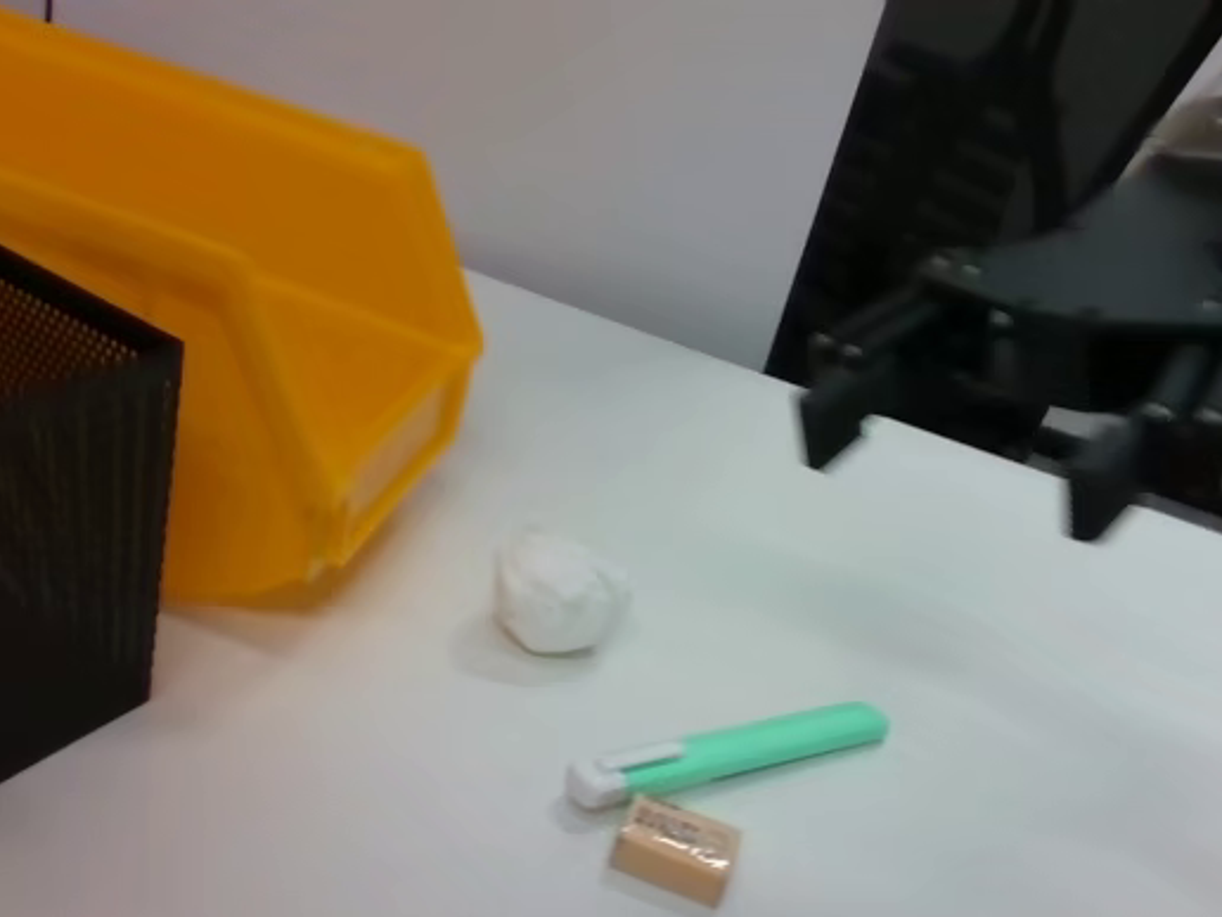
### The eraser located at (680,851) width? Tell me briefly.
Roughly 3.1 cm.

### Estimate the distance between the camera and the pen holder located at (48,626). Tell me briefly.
Around 34.7 cm.

